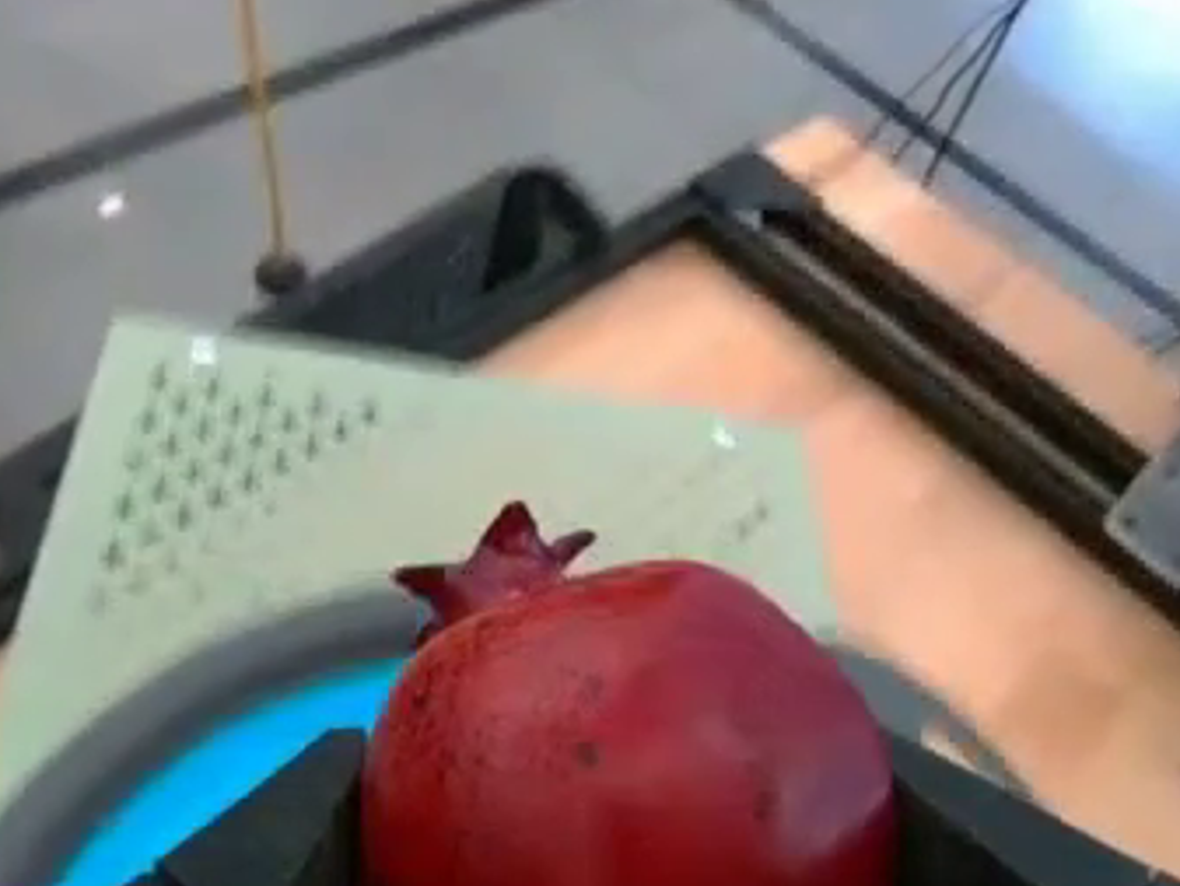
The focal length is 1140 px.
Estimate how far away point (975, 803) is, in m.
0.088
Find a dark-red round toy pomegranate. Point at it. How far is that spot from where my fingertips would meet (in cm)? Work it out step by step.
Where the fingertips would meet: at (614, 771), depth ≈ 11.0 cm
Dark-red round toy pomegranate: at (628, 807), depth ≈ 8.4 cm
Forward = object depth − fingertip depth = 8.4 − 11.0 = -2.6 cm
Right of the fingertips ≈ -0.1 cm
Down from the fingertips ≈ -0.2 cm
Straight-line distance = √(forward² + right² + down²) = √((-2.6)² + (-0.1)² + (-0.2)²) = 2.6 cm
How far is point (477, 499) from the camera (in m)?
0.349
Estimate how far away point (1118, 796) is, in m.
0.510
